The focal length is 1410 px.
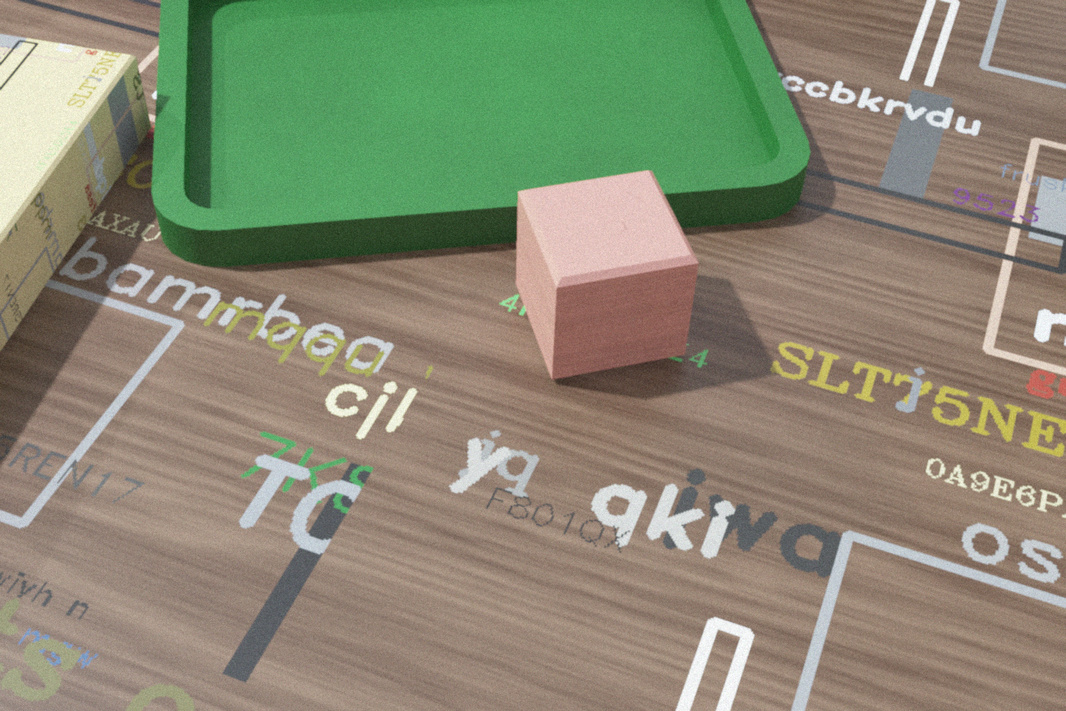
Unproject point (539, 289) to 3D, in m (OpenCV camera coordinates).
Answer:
(0.001, -0.014, 0.290)

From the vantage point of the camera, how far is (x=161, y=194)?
31.6cm

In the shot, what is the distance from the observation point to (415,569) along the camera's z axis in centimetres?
26.2

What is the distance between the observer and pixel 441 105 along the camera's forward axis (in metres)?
0.354

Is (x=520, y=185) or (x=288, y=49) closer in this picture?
(x=520, y=185)

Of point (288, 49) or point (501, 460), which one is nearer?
point (501, 460)

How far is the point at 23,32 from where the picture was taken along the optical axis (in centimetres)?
37.6

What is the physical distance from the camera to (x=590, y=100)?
35.6 cm

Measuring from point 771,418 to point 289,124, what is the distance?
141 mm

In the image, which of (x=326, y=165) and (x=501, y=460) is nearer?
(x=501, y=460)

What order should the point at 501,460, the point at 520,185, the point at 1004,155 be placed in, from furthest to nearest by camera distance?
the point at 1004,155
the point at 520,185
the point at 501,460

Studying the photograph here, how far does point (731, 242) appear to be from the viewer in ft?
1.069

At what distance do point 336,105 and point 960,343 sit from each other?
16.1 cm

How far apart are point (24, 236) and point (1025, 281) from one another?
0.220 metres

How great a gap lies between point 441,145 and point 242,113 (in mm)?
51

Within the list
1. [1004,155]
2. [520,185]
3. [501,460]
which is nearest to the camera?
[501,460]

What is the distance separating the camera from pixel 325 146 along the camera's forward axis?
0.341m

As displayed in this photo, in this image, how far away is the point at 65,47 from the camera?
13.13 inches

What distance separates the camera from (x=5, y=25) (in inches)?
14.87

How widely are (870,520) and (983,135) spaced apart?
13.0cm

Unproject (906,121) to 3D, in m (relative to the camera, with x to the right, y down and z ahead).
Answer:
(0.095, -0.059, 0.358)

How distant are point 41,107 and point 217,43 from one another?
2.53 inches

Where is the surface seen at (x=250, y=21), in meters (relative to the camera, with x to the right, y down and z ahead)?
(-0.076, -0.089, 0.376)
